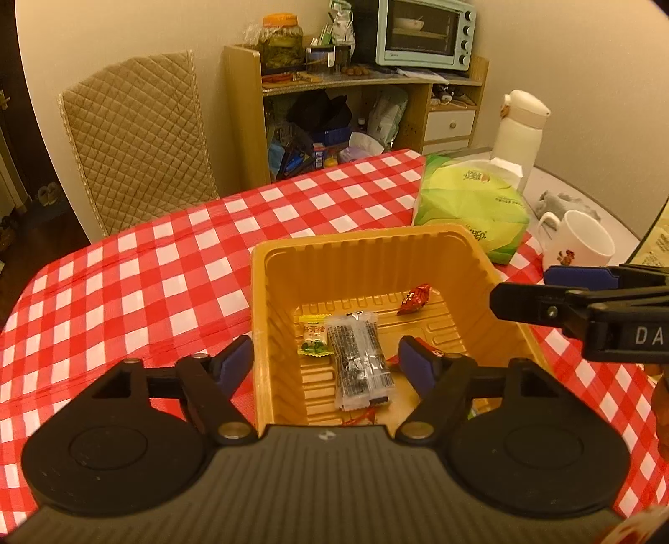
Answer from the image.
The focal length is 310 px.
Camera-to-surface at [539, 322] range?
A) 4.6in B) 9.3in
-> A) 4.6in
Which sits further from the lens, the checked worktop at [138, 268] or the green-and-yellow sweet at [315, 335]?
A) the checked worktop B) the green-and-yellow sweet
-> A) the checked worktop
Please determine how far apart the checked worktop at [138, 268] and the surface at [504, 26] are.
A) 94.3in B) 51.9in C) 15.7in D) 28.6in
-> B) 51.9in
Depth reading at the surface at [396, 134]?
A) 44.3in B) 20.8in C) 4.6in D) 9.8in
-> A) 44.3in
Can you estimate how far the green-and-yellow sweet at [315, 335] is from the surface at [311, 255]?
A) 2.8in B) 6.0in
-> A) 2.8in
